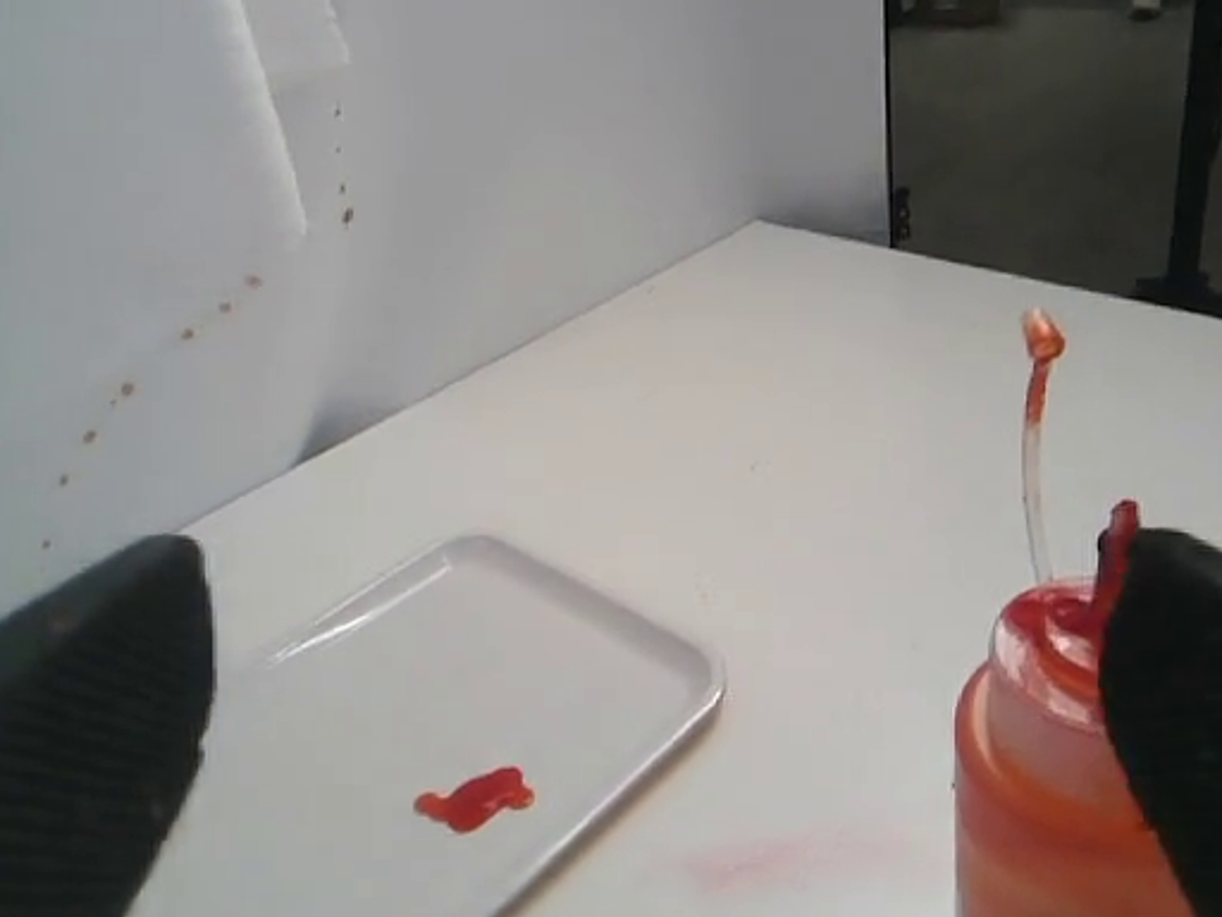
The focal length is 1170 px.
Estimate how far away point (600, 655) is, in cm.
52.4
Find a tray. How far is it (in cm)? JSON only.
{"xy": [614, 653], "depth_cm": 52.5}
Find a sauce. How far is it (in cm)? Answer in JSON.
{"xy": [473, 798], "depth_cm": 46.4}
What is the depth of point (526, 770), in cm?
47.3
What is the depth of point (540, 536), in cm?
61.1
